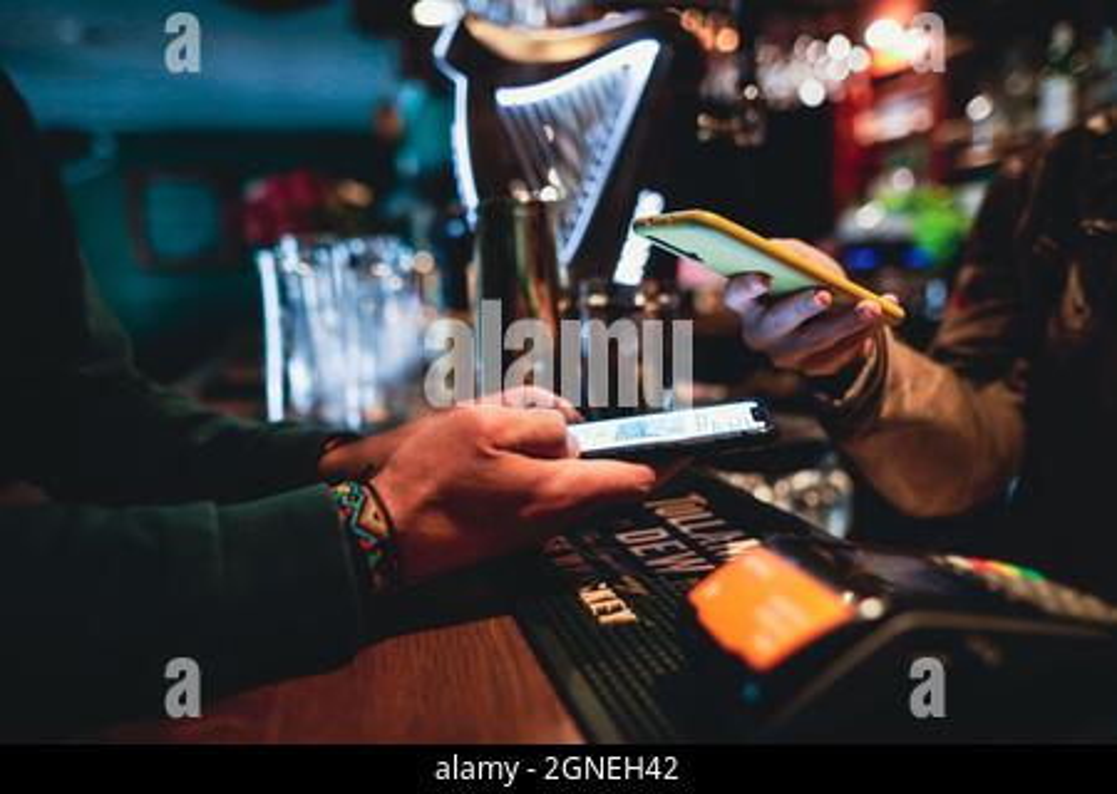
* **straight-line distance the surface at 1051,467 to the smartphone near 750,256:** 45.4 cm
* **the surface at 731,435 / the surface at 1058,499 distance:** 44.0 cm
* **nearer the camera, the smartphone near 750,256 or the surface at 999,671:** the surface at 999,671
* **the surface at 731,435 depth value:** 66.9 cm
